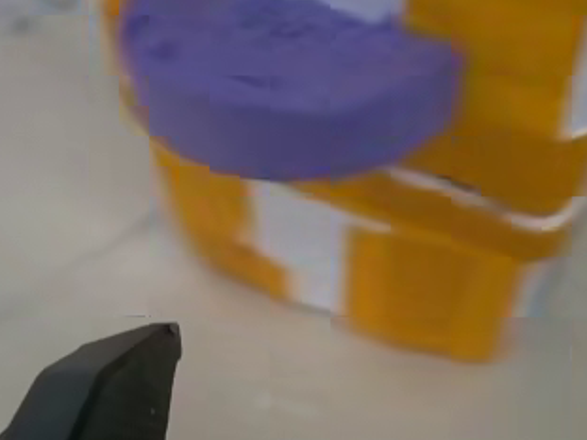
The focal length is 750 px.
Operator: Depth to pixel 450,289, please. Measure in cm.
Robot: approx. 27.2 centimeters
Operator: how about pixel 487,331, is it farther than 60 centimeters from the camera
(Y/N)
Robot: N
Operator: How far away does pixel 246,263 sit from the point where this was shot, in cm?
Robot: approx. 32.0 centimeters
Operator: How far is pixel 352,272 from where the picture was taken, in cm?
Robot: approx. 29.1 centimeters
